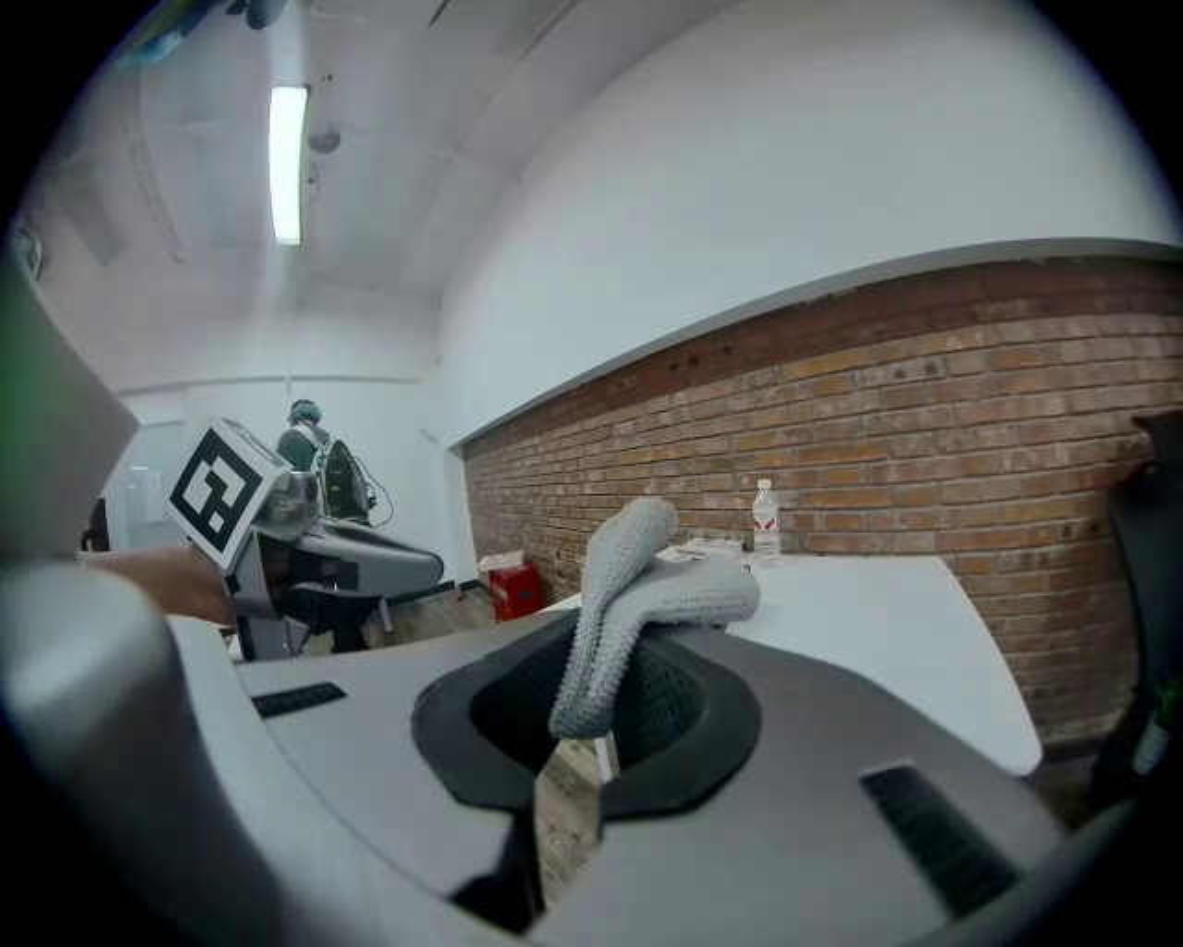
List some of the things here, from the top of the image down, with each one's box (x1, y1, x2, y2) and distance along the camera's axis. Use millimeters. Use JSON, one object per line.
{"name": "clear plastic water bottle", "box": [752, 479, 780, 568], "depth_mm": 624}
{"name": "red box", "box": [490, 562, 542, 621], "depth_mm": 1492}

